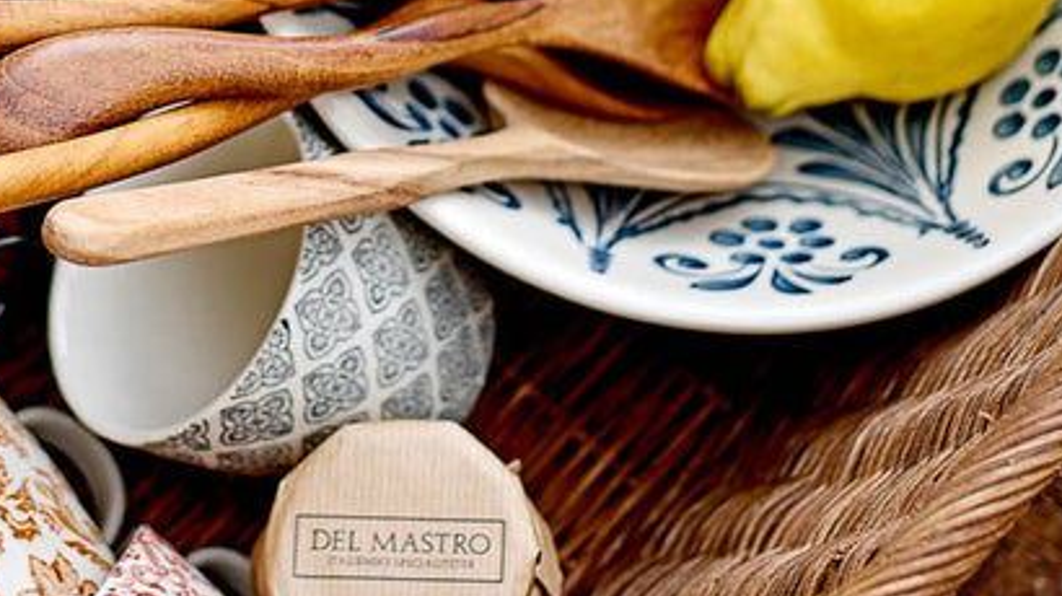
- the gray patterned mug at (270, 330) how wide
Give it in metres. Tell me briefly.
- Approximately 0.095m.
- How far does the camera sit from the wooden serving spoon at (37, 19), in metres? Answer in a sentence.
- That's 0.865m.
